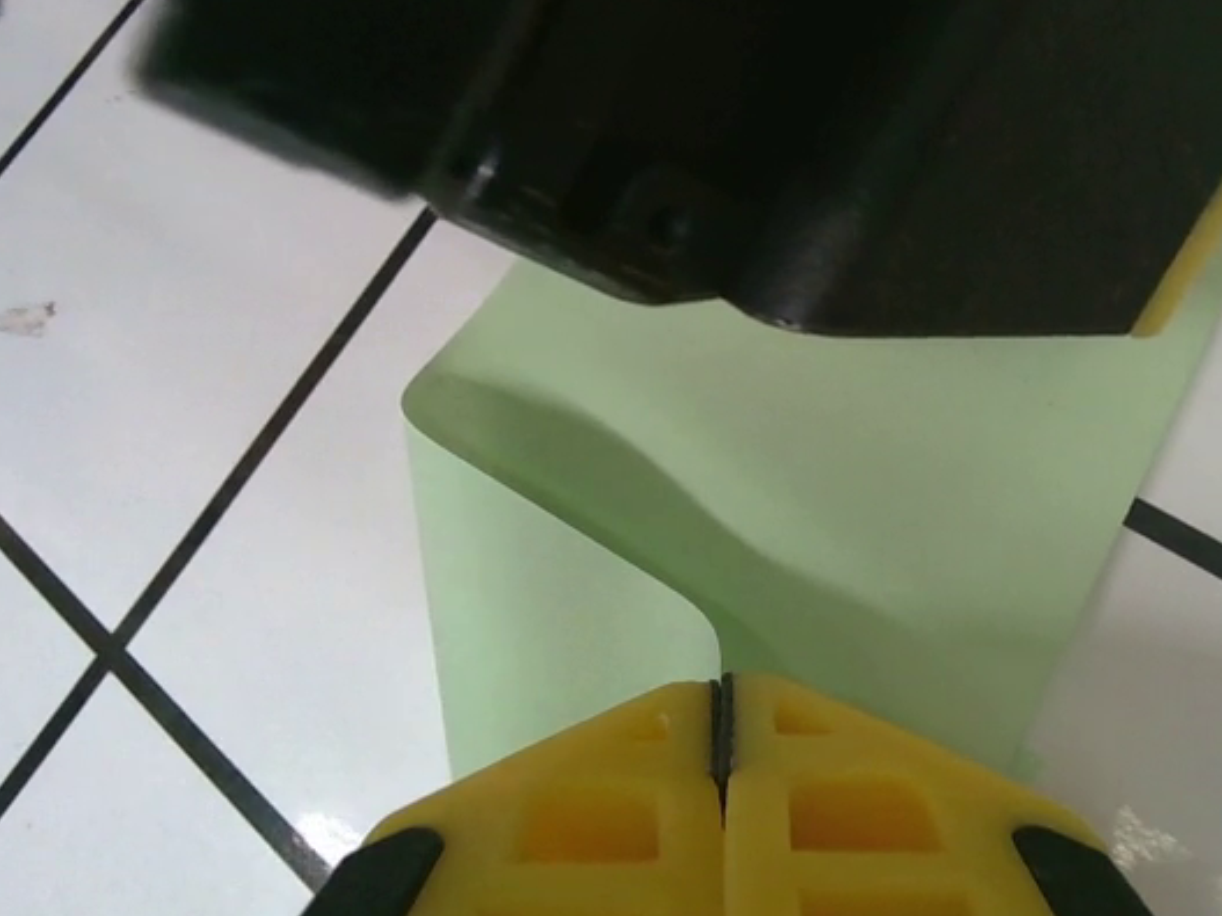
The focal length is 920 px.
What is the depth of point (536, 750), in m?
0.075
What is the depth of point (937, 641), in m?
0.114
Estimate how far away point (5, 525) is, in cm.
15.9
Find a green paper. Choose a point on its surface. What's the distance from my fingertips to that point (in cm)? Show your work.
Where the fingertips would meet: at (724, 735), depth ~ 9.3 cm
Green paper: at (886, 515), depth ~ 12.0 cm
Ahead = object depth - fingertip depth = 12.0 - 9.3 = 2.7 cm
Right of the fingertips ~ 2.2 cm
Down from the fingertips ~ -1.9 cm
Straight-line distance = sqrt(ahead**2 + right**2 + down**2) = sqrt(2.7**2 + 2.2**2 + (-1.9)**2) = 4.0 cm
